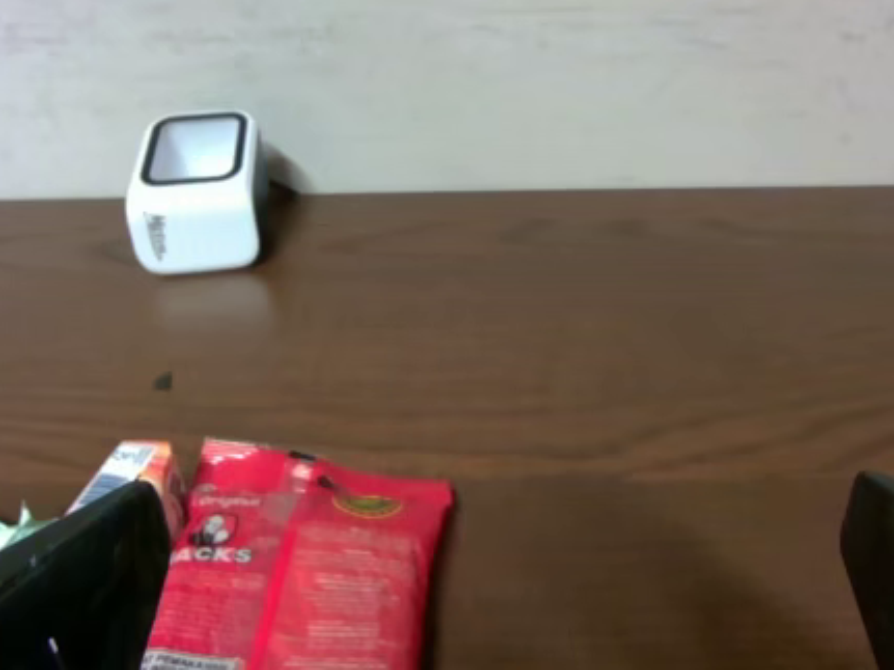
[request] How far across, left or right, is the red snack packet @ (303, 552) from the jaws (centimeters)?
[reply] Maybe 6.9 cm left.
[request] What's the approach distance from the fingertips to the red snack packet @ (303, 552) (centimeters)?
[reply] About 10.9 cm.
